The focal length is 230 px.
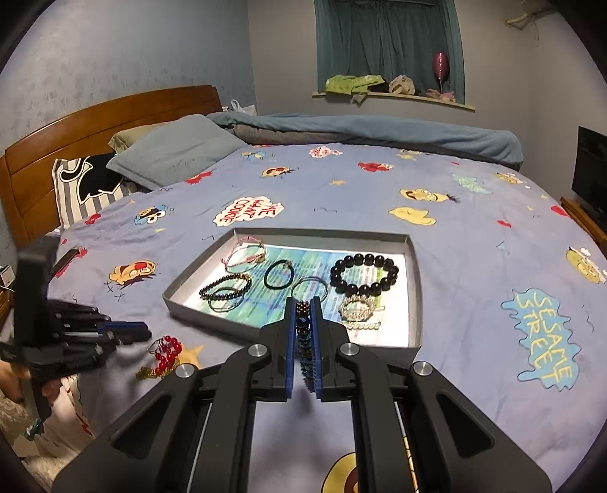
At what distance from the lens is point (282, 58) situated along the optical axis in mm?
1829

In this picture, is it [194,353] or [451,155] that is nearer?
[194,353]

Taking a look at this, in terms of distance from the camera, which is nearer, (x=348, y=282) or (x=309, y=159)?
(x=348, y=282)

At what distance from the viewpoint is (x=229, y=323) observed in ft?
0.715

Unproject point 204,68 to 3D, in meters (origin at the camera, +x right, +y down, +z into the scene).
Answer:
(-0.803, -1.513, 1.395)

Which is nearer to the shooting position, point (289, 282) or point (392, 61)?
point (289, 282)

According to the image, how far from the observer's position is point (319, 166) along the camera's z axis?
2.593 feet

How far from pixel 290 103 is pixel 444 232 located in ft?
7.662

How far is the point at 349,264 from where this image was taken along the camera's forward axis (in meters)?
0.319

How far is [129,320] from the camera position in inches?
9.98

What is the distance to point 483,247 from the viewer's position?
31.3 centimetres

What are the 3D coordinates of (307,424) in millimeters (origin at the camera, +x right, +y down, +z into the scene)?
(6, 144, 152)

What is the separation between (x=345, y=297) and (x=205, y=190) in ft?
1.953

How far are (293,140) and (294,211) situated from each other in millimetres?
827

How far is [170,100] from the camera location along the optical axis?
3.848ft

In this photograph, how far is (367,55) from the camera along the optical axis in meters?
1.942

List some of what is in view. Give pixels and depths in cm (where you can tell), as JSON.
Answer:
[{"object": "earring", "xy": [164, 355], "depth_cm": 21.9}, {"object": "dark blue beaded bracelet", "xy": [304, 334]}, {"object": "pink cord bracelet", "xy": [245, 256]}, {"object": "thin black band", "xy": [279, 274]}, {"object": "chunky black bead bracelet", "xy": [364, 275]}]

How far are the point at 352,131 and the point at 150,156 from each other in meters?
0.974
